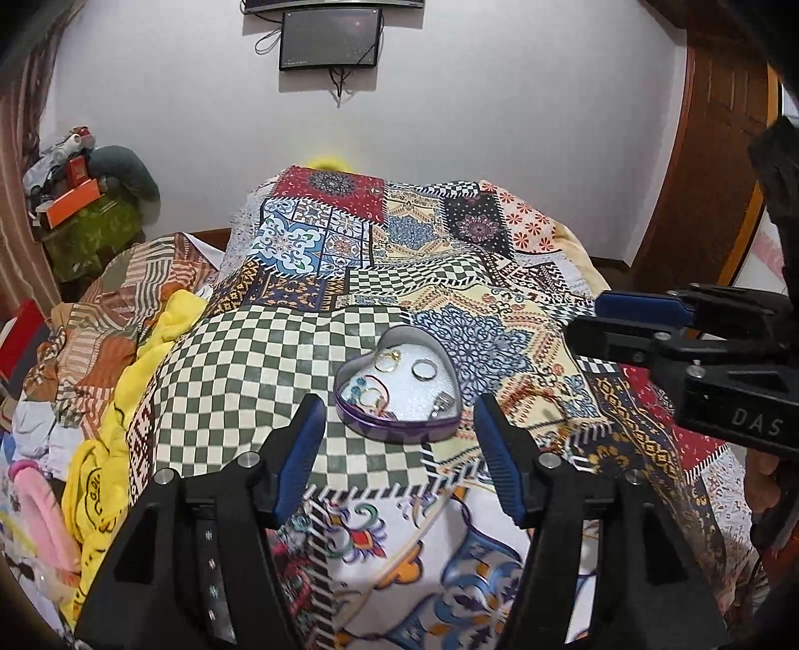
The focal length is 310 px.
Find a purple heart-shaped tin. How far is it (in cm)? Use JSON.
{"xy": [395, 430], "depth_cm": 21.8}
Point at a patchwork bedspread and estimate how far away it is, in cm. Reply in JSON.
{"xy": [449, 260], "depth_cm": 44.7}
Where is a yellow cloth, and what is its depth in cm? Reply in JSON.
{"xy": [165, 330], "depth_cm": 35.9}
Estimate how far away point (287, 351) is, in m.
0.265
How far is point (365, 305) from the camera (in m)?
0.331
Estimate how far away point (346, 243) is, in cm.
52.0
